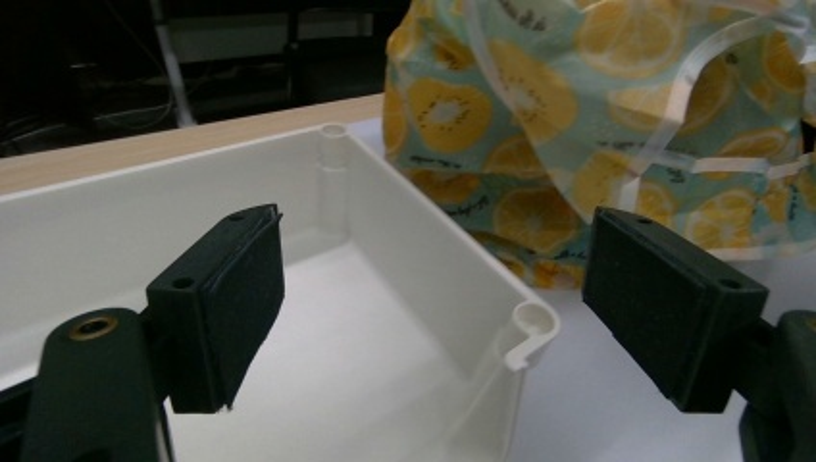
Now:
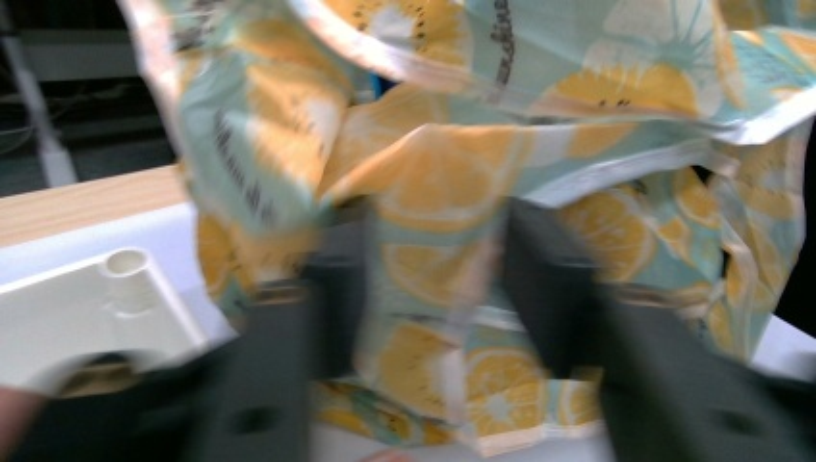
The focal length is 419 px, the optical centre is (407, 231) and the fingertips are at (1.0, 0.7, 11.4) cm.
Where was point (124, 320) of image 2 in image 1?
[328, 173]
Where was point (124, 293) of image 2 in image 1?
[330, 152]
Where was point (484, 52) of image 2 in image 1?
out of view
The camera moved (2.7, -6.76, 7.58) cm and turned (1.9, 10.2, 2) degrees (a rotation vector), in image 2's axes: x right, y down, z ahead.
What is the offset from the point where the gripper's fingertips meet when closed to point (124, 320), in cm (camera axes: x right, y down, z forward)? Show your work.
Same point in image 1: (328, 173)
Lens distortion: small
Without the rotation = (328, 173) rotated by (-1.9, -10.2, -2) degrees = (246, 189)
Disparity in y = 189 - 320 = -131 px
Pixels from centre = 189 - 231 = -42 px
Depth = (focal length · move down - pixels from centre · move ahead) / disparity = (419 · (-6.76) - (-42) · 7.58) / (-131) = (-2832.44 - (-318.36)) / (-131) = -2514.08 / (-131) = 19.2 cm
Right of the camera ≈ -13.2 cm
Down from the camera ≈ 4.1 cm
From the fingertips = (right, down, depth) - fingertips = (-13.2, 4.1, 19.2) - (1.0, 0.7, 11.4) = (-14.2, 3.4, 7.8) cm
Is that point where the fingertips would close? no
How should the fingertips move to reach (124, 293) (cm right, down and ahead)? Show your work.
Same point in image 1: (330, 152)
Lens distortion: small
Without the rotation = (330, 152) rotated by (-1.9, -10.2, -2) degrees = (247, 167)
Disparity in y = 167 - 293 = -126 px
Pixels from centre = 167 - 231 = -64 px
Depth = (focal length · move down - pixels from centre · move ahead) / disparity = (419 · (-6.76) - (-64) · 7.58) / (-126) = (-2832.44 - (-485.12)) / (-126) = -2347.32 / (-126) = 18.6 cm
Right of the camera = (x - centre x) · depth / focal length = (124 - 407) · 18.6 / 419 = -12.6 cm
Down from the camera = (y - centre y) · depth / focal length = (293 - 231) · 18.6 / 419 = 2.8 cm
From the fingertips = (right, down, depth) - fingertips = (-12.6, 2.8, 18.6) - (1.0, 0.7, 11.4) = (-13.6, 2.1, 7.2) cm
Is that point where the fingertips would close? no
